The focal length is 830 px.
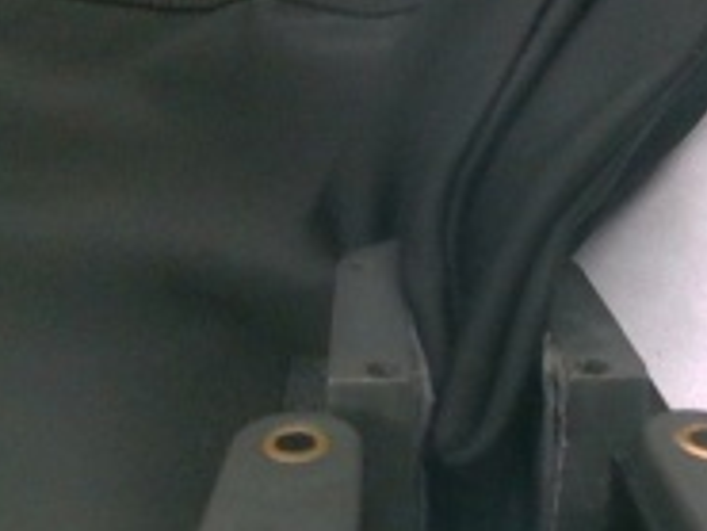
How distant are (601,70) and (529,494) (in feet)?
0.170

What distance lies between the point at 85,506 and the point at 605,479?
0.271ft

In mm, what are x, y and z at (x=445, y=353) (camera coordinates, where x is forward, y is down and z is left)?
(88, 9, -10)

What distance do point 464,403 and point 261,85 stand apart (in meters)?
0.103

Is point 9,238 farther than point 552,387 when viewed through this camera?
Yes

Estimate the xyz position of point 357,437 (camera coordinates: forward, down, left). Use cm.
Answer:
(7.1, 1.5, 0.0)

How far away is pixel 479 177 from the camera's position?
97mm

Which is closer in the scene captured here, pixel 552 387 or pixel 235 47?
pixel 552 387

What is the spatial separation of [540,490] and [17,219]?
12.5 cm

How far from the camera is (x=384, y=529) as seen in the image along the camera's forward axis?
0.080 m

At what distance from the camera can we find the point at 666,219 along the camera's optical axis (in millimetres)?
124

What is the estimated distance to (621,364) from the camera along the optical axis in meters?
0.076

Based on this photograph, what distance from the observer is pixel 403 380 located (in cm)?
7.7

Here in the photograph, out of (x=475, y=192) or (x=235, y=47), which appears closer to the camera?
(x=475, y=192)

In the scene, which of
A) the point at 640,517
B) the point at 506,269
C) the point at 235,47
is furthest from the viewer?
the point at 235,47

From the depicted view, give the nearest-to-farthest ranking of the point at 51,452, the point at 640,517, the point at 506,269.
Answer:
1. the point at 640,517
2. the point at 506,269
3. the point at 51,452

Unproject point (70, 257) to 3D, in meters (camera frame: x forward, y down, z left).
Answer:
(0.158, -0.001, 0.053)

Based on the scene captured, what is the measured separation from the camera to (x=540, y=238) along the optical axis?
0.090 m

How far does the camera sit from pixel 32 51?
0.190 metres

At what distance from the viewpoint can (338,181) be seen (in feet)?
0.469

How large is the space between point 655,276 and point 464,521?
0.198ft

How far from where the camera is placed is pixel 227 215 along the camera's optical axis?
15.4 cm

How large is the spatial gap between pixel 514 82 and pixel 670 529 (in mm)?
58
